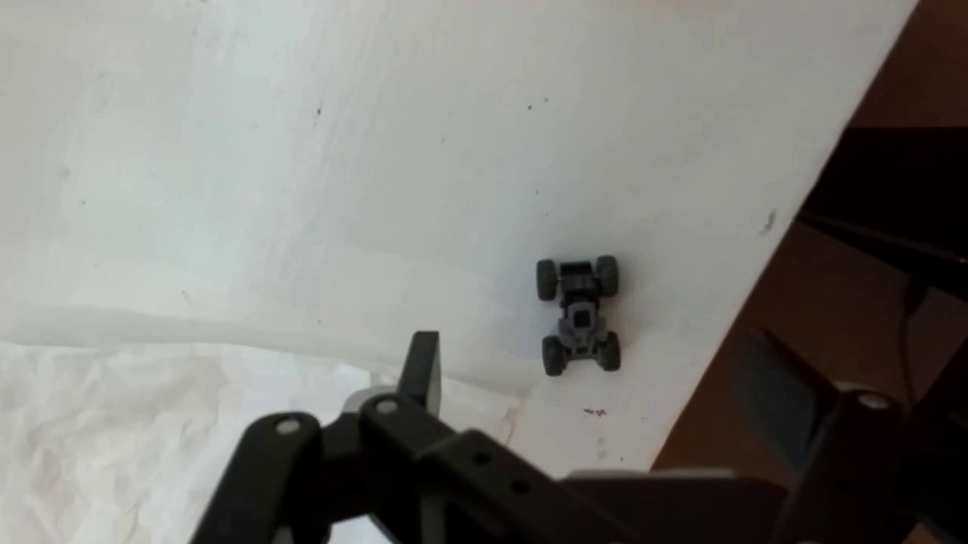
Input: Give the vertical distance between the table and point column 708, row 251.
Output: About 0.0 cm.
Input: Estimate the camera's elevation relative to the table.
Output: About 17.2 cm.
